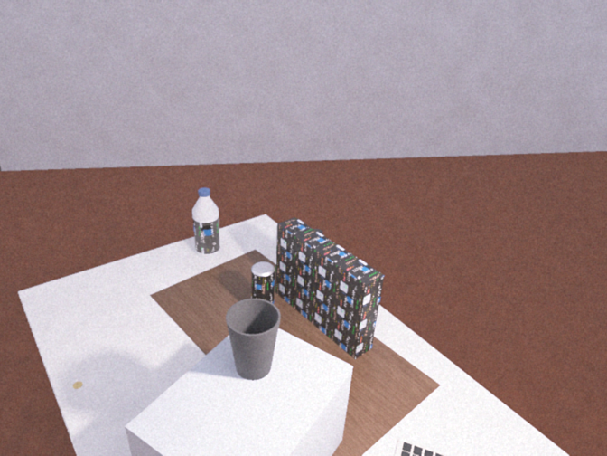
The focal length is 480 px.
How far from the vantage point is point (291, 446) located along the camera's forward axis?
26.36 inches

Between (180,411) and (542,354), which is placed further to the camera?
(542,354)

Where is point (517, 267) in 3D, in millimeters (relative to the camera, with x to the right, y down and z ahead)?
(1153, 214, 2607)

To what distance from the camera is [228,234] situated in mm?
1460

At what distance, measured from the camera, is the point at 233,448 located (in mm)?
663

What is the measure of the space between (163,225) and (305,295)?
186.1 centimetres

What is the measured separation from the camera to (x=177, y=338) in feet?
3.554

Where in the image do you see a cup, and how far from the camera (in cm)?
[253, 346], 71.2 cm

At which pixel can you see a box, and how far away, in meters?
(328, 286), 1.045 meters

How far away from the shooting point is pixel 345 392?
2.621 feet

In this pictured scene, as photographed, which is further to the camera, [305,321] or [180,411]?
[305,321]

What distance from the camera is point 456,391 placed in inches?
39.23

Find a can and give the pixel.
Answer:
(263, 281)

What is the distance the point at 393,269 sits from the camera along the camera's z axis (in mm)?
2538

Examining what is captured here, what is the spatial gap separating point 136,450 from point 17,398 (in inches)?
53.20

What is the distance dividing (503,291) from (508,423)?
5.261 feet

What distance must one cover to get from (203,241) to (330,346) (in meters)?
0.469

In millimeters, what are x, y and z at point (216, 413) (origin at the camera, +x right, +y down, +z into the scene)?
(-128, 273, 708)

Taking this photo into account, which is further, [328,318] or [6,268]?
[6,268]

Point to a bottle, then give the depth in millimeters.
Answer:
(206, 226), 1295 millimeters

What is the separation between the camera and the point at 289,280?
116.3 cm
